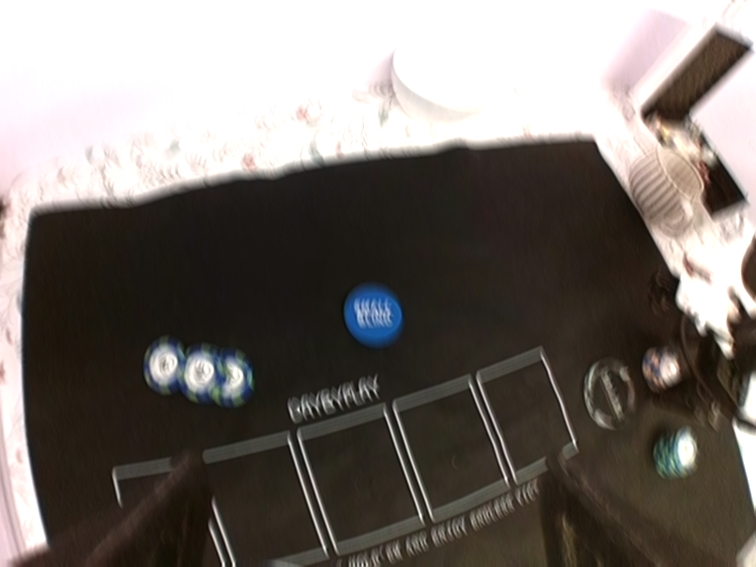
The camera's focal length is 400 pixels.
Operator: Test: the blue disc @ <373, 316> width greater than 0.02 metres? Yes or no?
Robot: yes
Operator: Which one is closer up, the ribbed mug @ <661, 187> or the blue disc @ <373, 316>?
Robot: the blue disc
